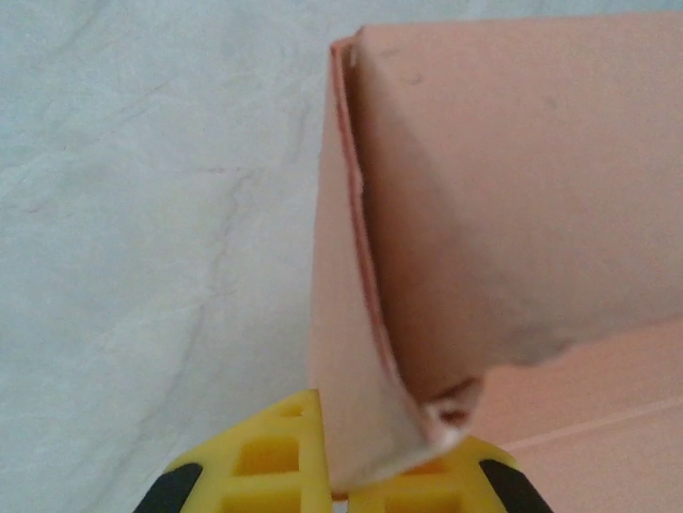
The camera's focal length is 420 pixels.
Which lies at a shorter distance from the camera: the spot at (234, 278) or the spot at (203, 462)? spot at (203, 462)
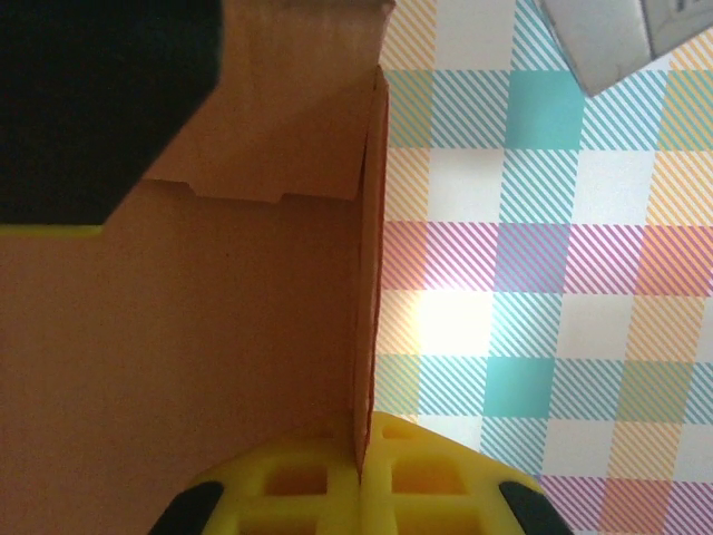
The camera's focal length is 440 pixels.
Which lies at a shorter distance from the camera: the spot at (355, 465) or the spot at (596, 164)? spot at (355, 465)
